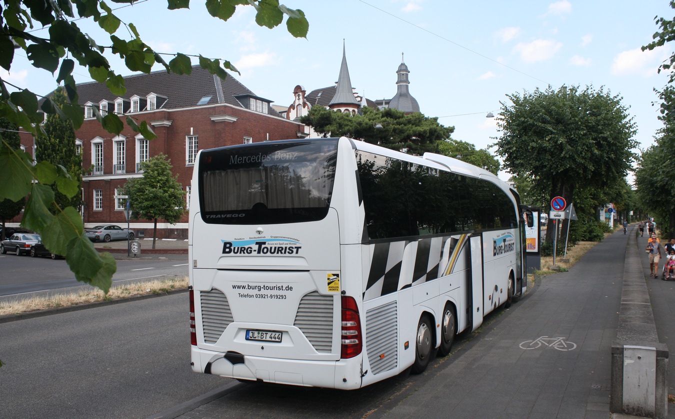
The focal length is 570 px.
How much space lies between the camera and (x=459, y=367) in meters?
7.84

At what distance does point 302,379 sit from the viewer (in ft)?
19.6

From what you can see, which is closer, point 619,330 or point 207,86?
point 619,330

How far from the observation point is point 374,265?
6.33m

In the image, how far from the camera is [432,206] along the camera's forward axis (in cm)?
836

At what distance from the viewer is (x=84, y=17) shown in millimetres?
2830

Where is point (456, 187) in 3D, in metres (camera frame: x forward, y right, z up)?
(9.58, 1.99, 0.37)

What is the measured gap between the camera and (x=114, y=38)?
280 cm

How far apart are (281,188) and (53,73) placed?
151 inches

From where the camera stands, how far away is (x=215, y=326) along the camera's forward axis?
21.3ft

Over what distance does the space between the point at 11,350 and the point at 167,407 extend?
4421 mm

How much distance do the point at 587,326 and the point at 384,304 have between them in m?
6.23

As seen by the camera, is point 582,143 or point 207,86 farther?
point 207,86

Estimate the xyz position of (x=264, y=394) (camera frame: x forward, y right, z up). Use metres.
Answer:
(6.88, -0.88, -2.23)

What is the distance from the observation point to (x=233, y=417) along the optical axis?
19.5ft

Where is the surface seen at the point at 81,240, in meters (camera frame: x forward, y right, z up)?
(2.06, -0.93, -0.11)

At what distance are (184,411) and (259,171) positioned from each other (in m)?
2.71

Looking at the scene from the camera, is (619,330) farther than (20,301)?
No

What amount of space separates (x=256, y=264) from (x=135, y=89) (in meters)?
54.1

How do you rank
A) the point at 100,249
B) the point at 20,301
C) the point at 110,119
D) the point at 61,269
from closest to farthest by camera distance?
the point at 100,249, the point at 110,119, the point at 20,301, the point at 61,269

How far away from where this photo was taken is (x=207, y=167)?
6859mm

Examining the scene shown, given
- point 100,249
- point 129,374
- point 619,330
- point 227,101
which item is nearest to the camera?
point 100,249

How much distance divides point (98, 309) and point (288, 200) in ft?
31.4
